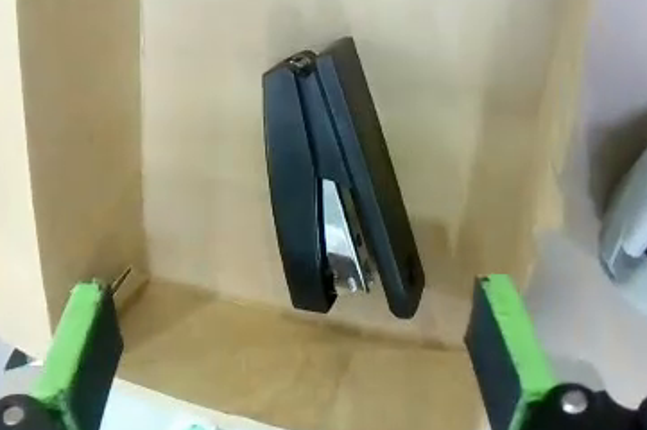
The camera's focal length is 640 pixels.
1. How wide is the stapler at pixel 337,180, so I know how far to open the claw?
approximately 5.2 cm
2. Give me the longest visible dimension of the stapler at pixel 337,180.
approximately 10.4 cm
